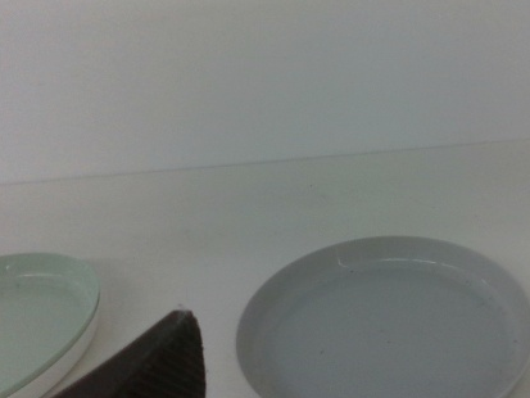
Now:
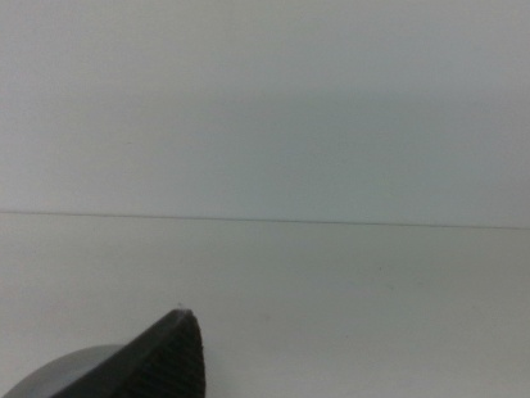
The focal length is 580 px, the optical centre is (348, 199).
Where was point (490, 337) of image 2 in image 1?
[424, 208]
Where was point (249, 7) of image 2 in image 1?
out of view
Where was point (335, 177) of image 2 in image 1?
[250, 95]
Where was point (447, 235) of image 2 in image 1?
[372, 150]
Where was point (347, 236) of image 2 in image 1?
[268, 161]
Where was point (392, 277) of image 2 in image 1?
[316, 182]
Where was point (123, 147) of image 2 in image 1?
[20, 81]
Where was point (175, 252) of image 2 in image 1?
[76, 188]
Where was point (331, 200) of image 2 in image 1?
[249, 127]
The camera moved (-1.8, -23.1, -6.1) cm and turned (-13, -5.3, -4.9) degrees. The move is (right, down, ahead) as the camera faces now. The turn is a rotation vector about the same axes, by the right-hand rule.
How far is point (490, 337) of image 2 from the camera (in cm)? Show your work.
Same point in image 1: (424, 208)
Lens distortion: small
Without the rotation = (424, 208) rotated by (13, 5.3, 4.9) degrees = (487, 83)
Disparity in y = 83 − 337 = -254 px
Pixels from centre = 83 − 199 = -116 px
Depth = (focal length × move down − pixels from centre × move ahead) ÷ disparity = (580 × (-23.1) − (-116) × (-6.1)) ÷ (-254) = (-13398 − 707.6) ÷ (-254) = -14105.6 ÷ (-254) = 55.5 cm
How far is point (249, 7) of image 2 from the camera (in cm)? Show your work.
Same point in image 1: out of view, so can't triangulate
Depth by eye ≈ 53.2 cm
